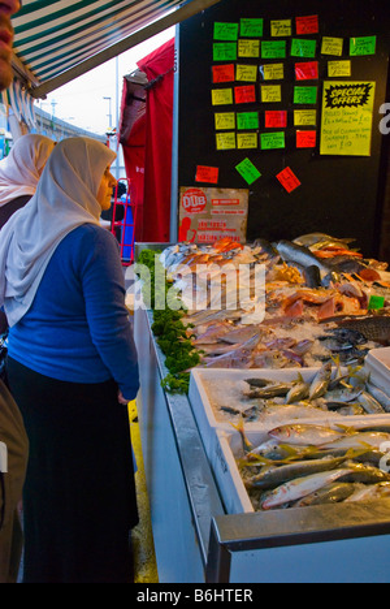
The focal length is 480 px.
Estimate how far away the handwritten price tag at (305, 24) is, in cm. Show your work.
Endpoints: (295, 25), (318, 25)
Physical span ~ 24.8 cm
Apparent span = 318 - 295 = 23 px
Depth = focal length * physical span / apparent span = 480 * 24.8 / 23 = 517.6 cm
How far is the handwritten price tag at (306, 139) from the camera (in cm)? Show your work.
Endpoints: (295, 139), (316, 139)
Physical span ~ 23.2 cm
Apparent span = 316 - 295 = 21 px
Depth = focal length * physical span / apparent span = 480 * 23.2 / 21 = 530.3 cm
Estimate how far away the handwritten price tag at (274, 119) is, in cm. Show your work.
Endpoints: (264, 119), (287, 119)
Physical span ~ 25.1 cm
Apparent span = 287 - 264 = 23 px
Depth = focal length * physical span / apparent span = 480 * 25.1 / 23 = 523.8 cm
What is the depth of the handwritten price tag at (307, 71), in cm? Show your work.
Endpoints: (294, 71), (318, 71)
Physical span ~ 26.1 cm
Apparent span = 318 - 294 = 24 px
Depth = focal length * physical span / apparent span = 480 * 26.1 / 24 = 522.0 cm
